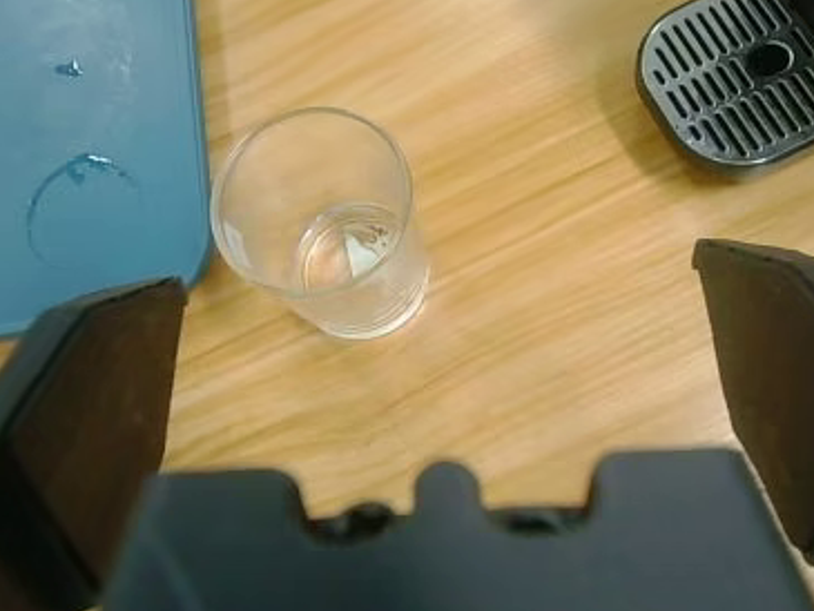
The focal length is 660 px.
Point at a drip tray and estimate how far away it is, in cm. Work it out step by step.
Pixel: (739, 81)
Opposite edges: (683, 5), (791, 155)
Apparent size = √((791 - 683)² + (155 - 5)²) = 185 px
Real size ≈ 8.3 cm
Distance = focal length × real size / apparent size = 660 × 8.3 / 185 = 29.6 cm
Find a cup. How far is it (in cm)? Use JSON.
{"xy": [313, 199], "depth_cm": 31.7}
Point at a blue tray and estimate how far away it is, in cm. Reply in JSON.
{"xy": [45, 154], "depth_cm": 34.2}
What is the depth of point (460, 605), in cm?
4.8
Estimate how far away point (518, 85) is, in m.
0.324
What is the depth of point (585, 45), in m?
0.325
